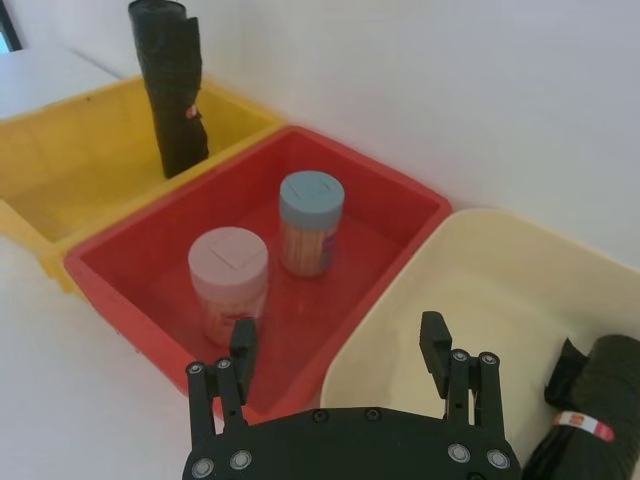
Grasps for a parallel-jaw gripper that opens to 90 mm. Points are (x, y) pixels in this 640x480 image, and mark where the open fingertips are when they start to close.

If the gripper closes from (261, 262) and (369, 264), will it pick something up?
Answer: No

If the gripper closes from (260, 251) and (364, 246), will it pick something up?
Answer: No

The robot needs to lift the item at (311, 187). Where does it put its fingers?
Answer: [[266, 214], [352, 225]]

